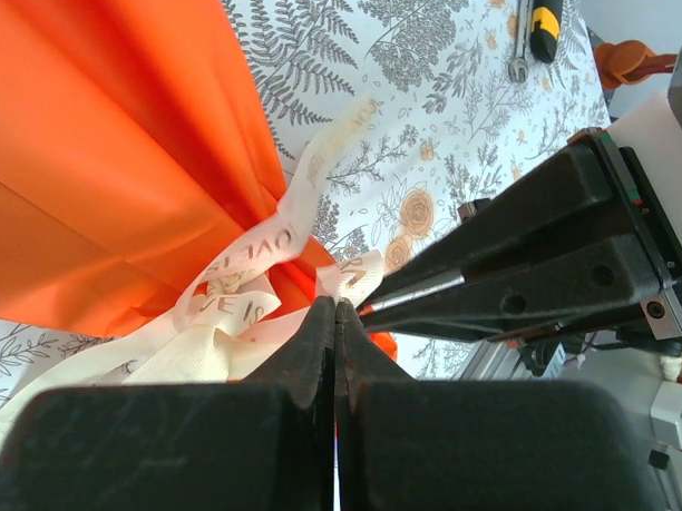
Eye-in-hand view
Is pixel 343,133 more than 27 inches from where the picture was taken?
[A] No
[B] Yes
[A]

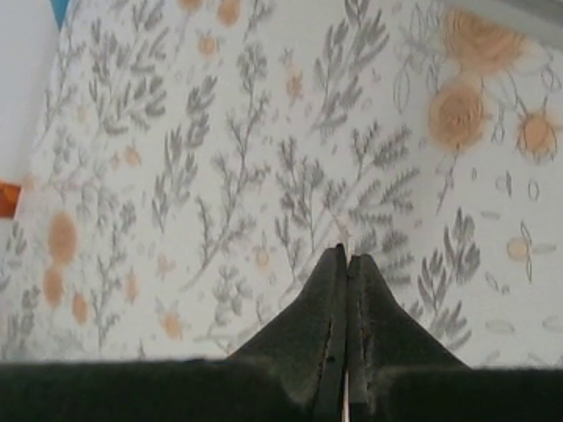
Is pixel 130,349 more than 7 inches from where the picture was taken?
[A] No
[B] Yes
[B]

